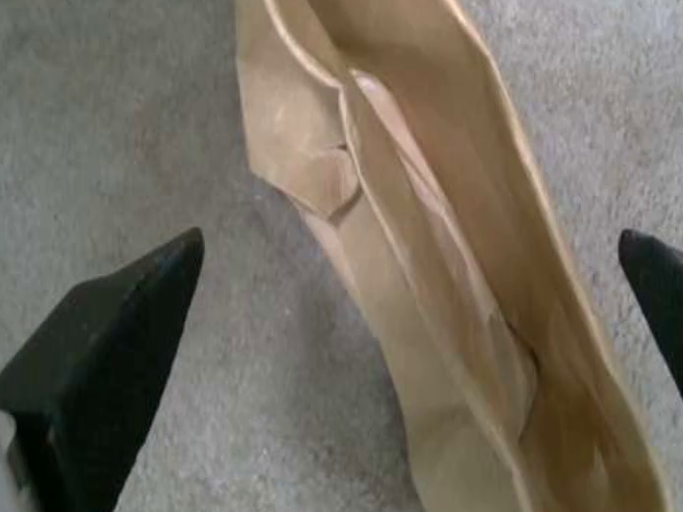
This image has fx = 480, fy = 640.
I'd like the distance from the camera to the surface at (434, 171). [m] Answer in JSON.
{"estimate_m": 0.196}
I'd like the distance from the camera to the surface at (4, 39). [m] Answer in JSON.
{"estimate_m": 0.204}
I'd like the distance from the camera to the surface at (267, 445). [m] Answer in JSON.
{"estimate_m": 0.206}
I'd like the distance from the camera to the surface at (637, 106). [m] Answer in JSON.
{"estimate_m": 0.230}
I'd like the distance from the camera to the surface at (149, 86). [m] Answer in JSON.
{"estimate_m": 0.209}
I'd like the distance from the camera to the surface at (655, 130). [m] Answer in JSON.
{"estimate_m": 0.230}
